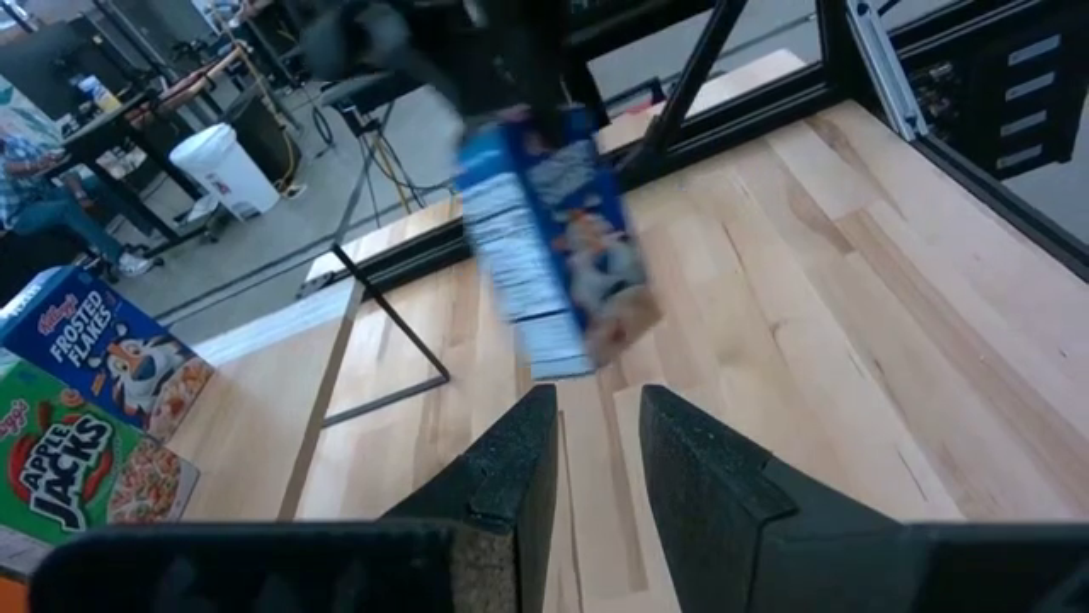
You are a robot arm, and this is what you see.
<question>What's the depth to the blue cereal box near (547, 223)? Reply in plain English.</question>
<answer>Its depth is about 25.0 cm.</answer>
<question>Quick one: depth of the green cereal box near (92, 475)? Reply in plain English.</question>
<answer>About 29.6 cm.</answer>
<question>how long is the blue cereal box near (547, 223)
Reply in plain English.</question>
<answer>12.2 cm.</answer>
